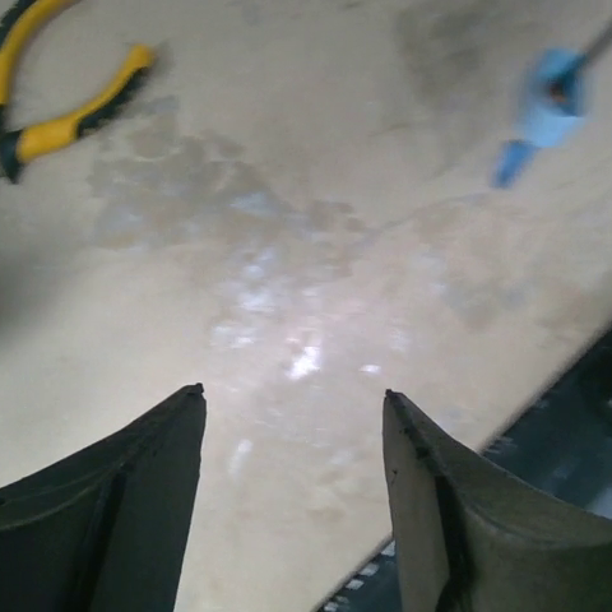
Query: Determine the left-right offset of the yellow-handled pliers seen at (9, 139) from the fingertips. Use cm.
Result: It's 14.1cm to the left.
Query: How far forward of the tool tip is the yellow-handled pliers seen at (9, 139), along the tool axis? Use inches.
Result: Approximately 6.0in.
